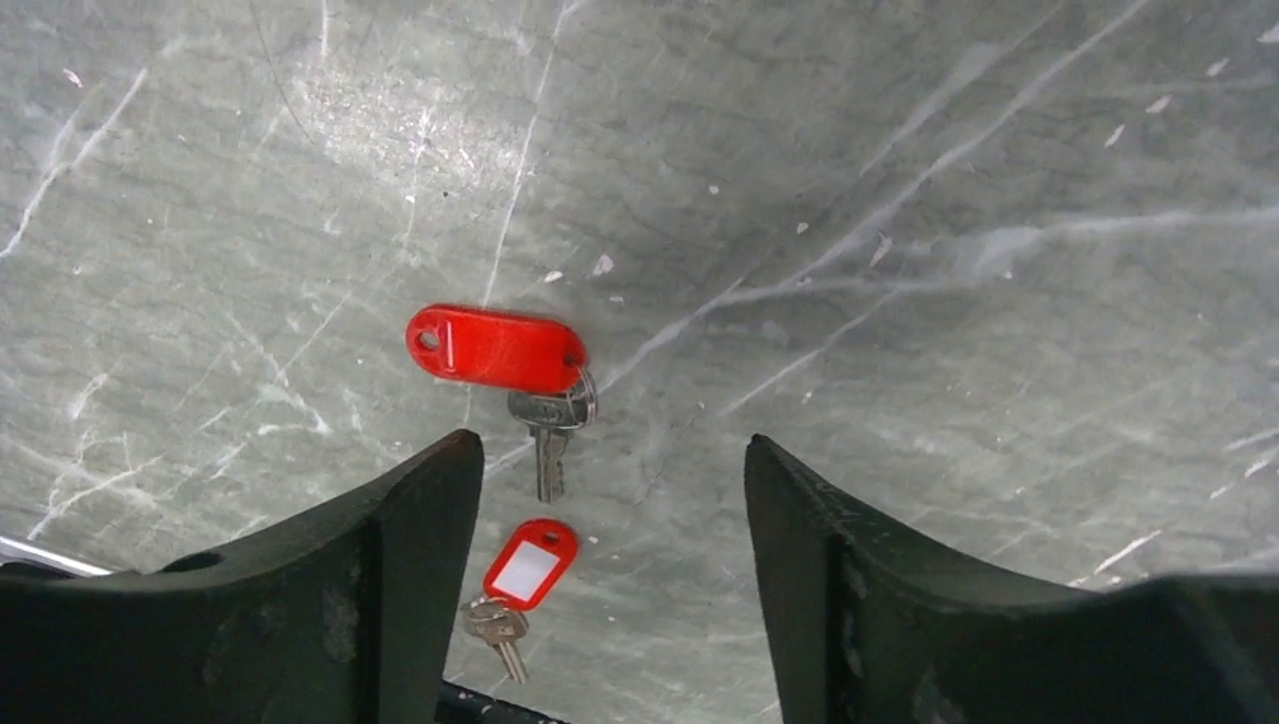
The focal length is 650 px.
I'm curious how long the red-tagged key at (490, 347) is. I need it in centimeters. Approximately 4.9 cm.
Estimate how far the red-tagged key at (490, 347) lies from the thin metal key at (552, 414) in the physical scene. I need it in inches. Somewhere around 1.1 in.
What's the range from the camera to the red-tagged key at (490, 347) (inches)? Roughly 6.9 in from the viewpoint.
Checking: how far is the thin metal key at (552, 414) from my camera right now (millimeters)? The camera is 189 mm from the thin metal key at (552, 414).
